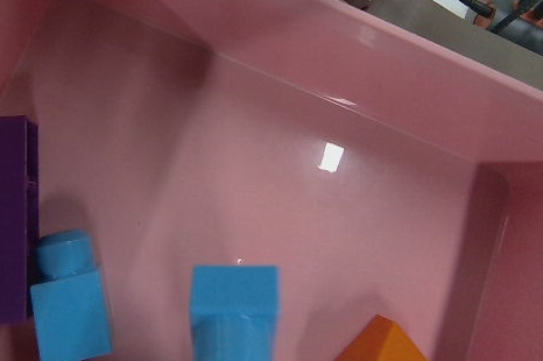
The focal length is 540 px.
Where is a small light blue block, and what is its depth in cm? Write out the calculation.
Pixel: (234, 308)
Edges: (191, 326), (275, 326)
Size in the image = 275 - 191 = 84 px
Physical size ≈ 2.6 cm
Depth = focal length × physical size / size in the image = 540 × 2.6 / 84 = 16.7 cm
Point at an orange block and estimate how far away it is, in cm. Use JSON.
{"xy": [382, 348], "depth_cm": 27.9}
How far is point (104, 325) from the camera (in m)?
0.249
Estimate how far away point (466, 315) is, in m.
0.322
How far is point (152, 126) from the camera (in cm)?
30.2
